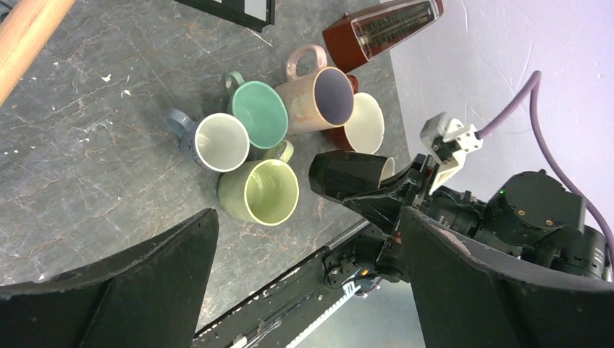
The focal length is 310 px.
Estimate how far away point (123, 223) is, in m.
0.38
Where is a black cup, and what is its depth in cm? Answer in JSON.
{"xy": [348, 173], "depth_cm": 42.8}
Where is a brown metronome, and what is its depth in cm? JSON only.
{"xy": [369, 30], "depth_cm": 55.7}
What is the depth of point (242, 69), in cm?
48.3
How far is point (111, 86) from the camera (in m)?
0.37
